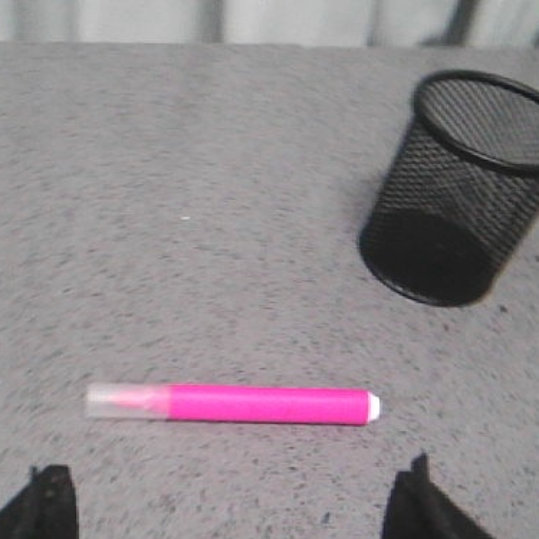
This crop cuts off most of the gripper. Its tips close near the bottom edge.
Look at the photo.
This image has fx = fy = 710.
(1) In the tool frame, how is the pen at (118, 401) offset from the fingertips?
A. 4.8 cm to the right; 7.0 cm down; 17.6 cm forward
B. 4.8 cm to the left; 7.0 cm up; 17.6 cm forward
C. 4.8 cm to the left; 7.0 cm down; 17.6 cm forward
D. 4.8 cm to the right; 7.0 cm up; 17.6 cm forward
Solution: C. 4.8 cm to the left; 7.0 cm down; 17.6 cm forward
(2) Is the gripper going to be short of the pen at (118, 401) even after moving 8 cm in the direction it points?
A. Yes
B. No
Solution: A. Yes
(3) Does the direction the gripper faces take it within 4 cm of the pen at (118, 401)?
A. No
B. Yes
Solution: A. No
